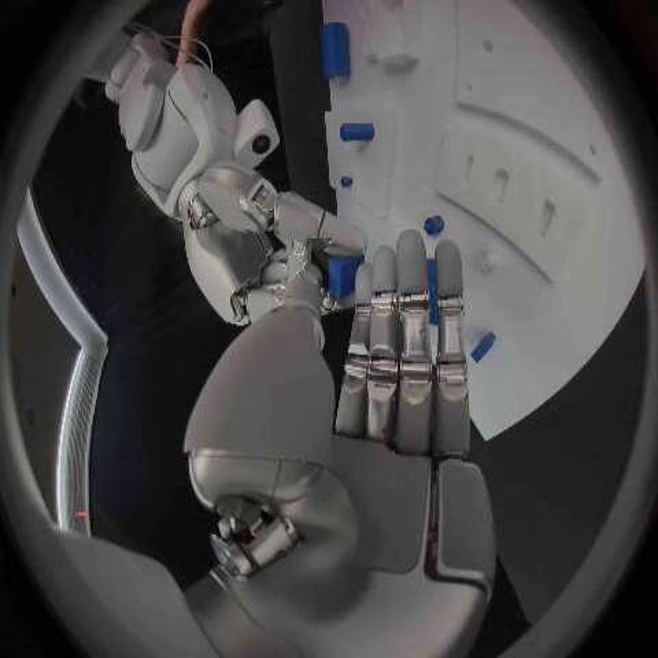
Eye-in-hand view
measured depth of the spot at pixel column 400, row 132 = 13 cm
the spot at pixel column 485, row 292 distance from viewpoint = 13 cm
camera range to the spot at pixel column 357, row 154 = 19 cm
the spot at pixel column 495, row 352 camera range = 13 cm
